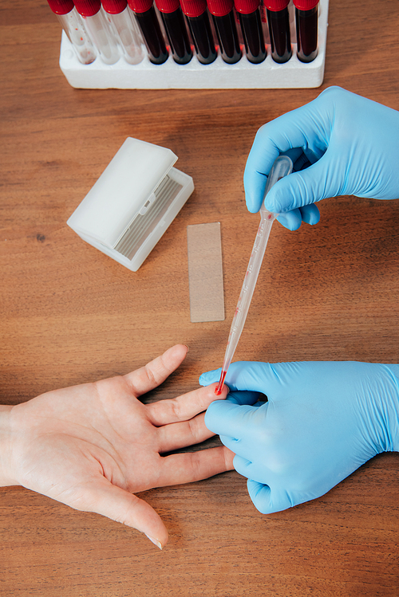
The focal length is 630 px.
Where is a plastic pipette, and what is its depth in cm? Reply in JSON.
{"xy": [253, 265], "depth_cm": 39.8}
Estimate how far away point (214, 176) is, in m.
0.44
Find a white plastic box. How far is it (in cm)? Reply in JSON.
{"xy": [132, 202], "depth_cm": 40.8}
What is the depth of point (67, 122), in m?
0.46
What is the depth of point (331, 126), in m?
0.40
